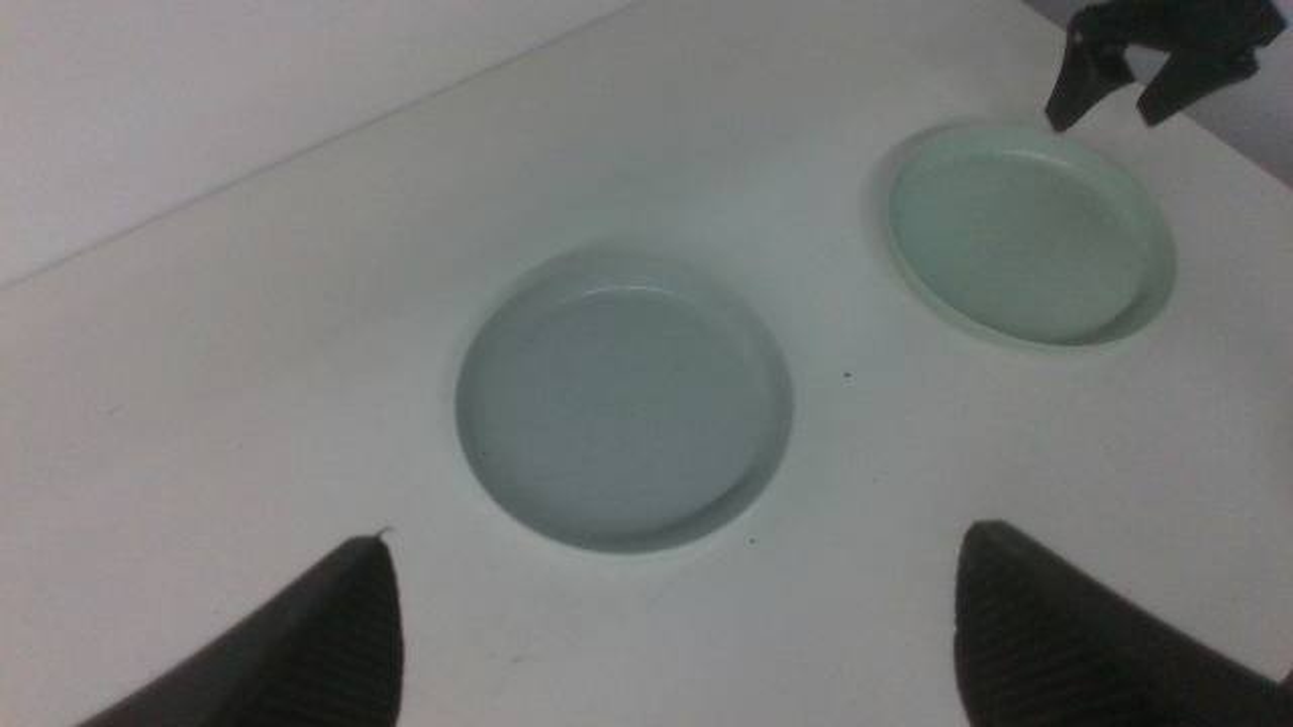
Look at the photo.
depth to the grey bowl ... 20.7 inches
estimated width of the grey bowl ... 7.4 inches
